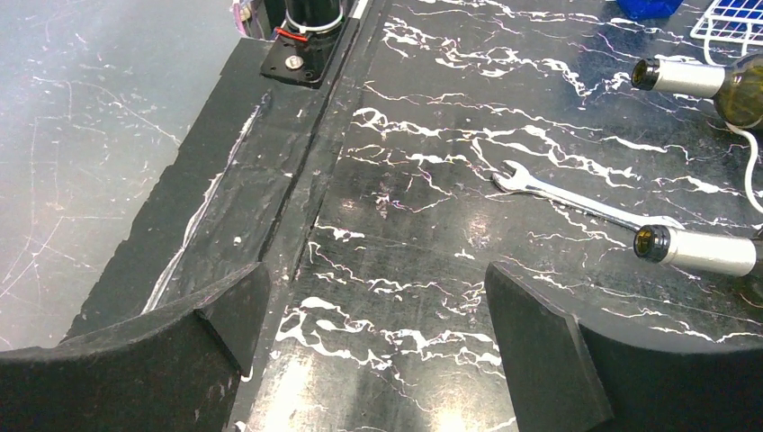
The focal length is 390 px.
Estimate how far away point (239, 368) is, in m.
0.117
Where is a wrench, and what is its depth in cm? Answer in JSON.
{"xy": [517, 184], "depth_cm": 36.1}
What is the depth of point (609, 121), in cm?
40.2
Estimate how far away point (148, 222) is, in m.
0.340
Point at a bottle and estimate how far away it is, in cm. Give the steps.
Pixel: (682, 247)
Opposite edges: (697, 269), (699, 233)
Apparent span = sqrt((699 - 697)**2 + (269 - 233)**2) = 36 px
Actual span ~ 2.7 cm
Distance from the camera = focal length * actual span / apparent span = 390 * 2.7 / 36 = 29.2 cm
